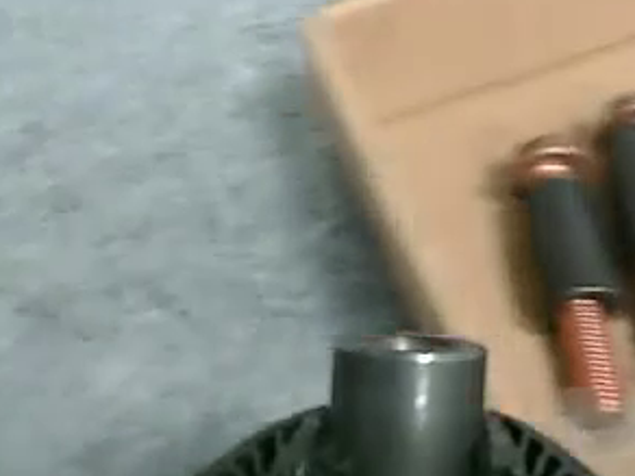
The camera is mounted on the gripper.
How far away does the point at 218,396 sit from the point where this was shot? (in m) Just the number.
0.222
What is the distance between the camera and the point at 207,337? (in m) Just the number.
0.233
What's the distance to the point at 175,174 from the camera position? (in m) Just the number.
0.272
